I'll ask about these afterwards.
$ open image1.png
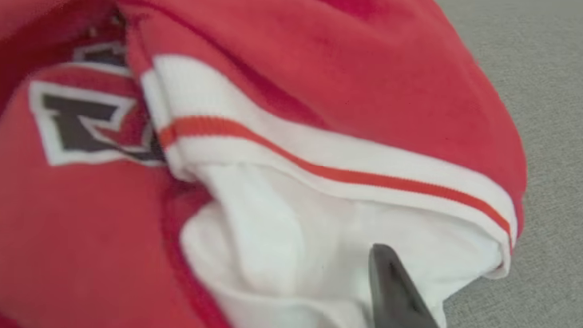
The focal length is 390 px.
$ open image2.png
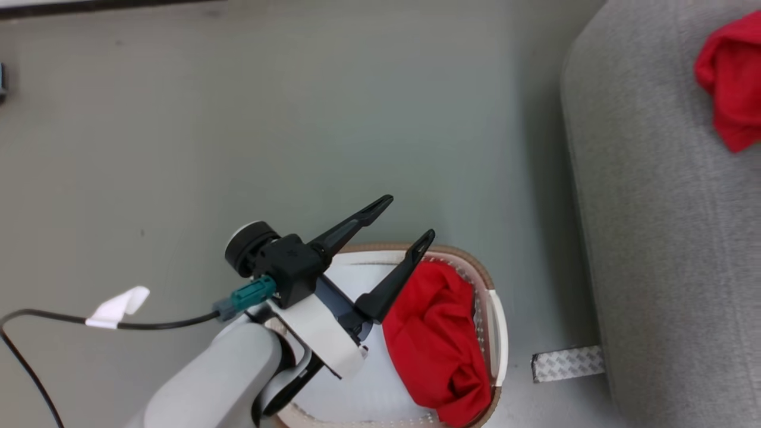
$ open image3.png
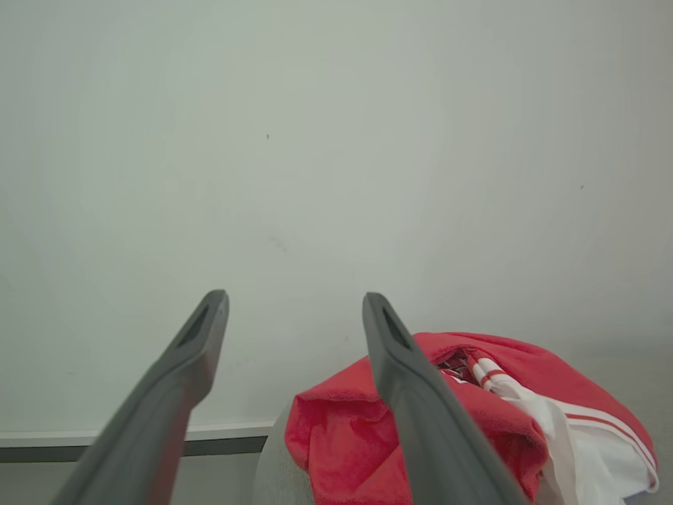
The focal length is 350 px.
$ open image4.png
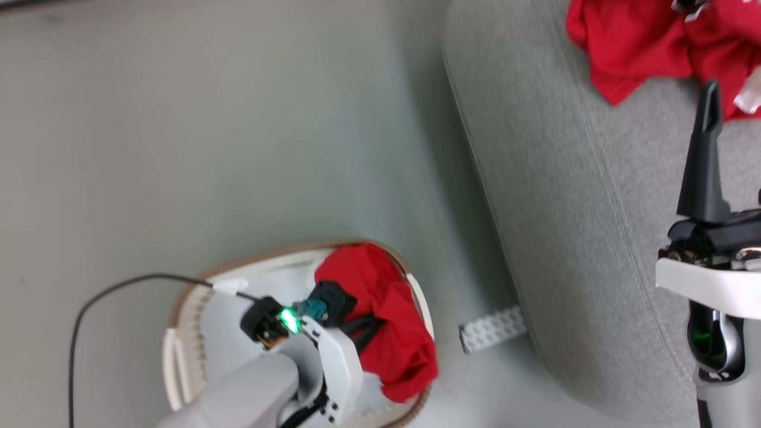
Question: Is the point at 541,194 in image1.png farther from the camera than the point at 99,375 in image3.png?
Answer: Nope

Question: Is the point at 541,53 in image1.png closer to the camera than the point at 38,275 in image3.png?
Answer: Yep

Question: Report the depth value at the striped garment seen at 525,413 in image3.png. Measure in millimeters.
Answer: 189 millimetres

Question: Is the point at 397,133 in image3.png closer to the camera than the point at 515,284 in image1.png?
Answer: Nope

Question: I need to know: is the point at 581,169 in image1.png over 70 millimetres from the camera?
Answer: Yep

